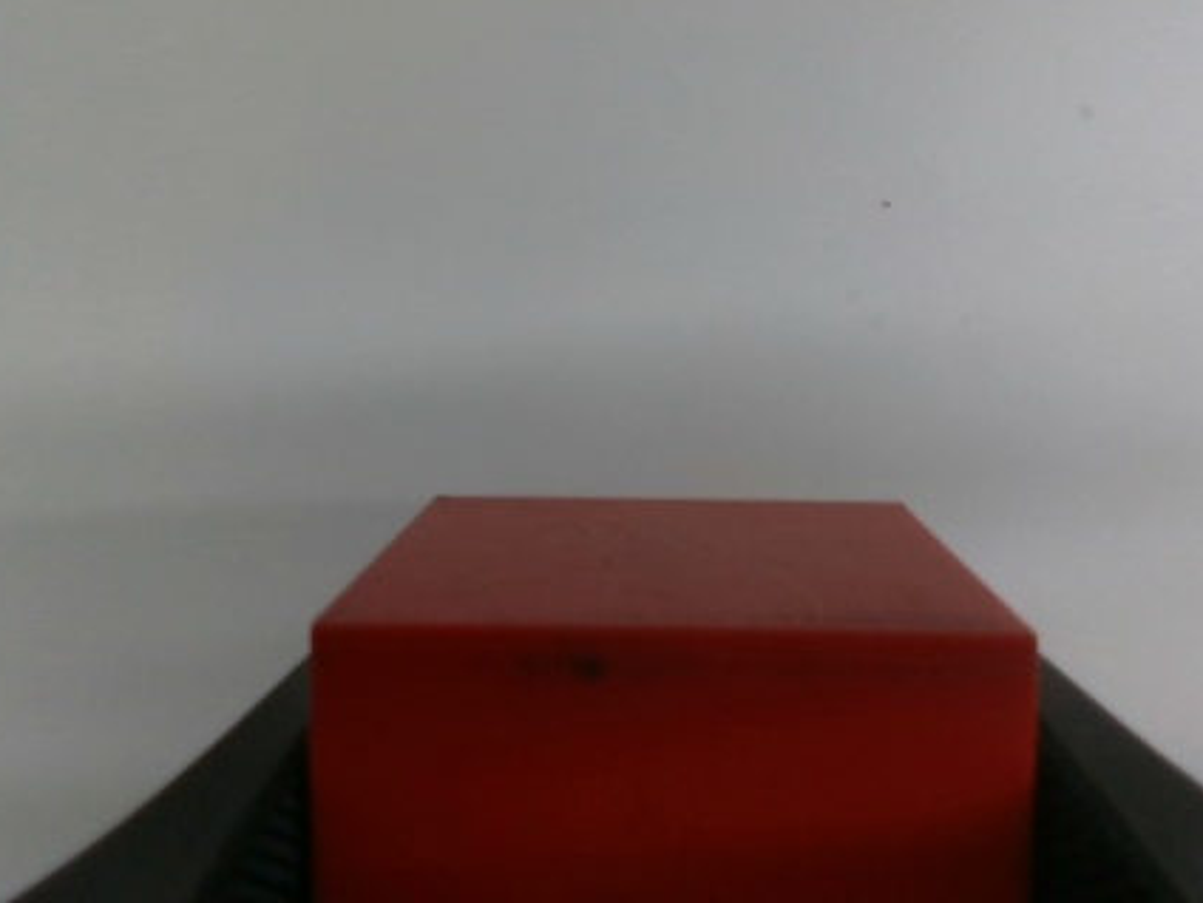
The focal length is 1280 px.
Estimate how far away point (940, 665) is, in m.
0.099
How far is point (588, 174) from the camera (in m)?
0.203
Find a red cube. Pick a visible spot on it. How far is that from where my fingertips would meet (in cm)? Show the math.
Where the fingertips would meet: at (690, 731), depth ~ 11.9 cm
Red cube: at (671, 699), depth ~ 9.7 cm
Ahead = object depth - fingertip depth = 9.7 - 11.9 = -2.2 cm
Right of the fingertips ~ -0.3 cm
Down from the fingertips ~ -0.8 cm
Distance = sqrt(ahead**2 + right**2 + down**2) = sqrt((-2.2)**2 + (-0.3)**2 + (-0.8)**2) = 2.4 cm
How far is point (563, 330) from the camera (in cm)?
20.6
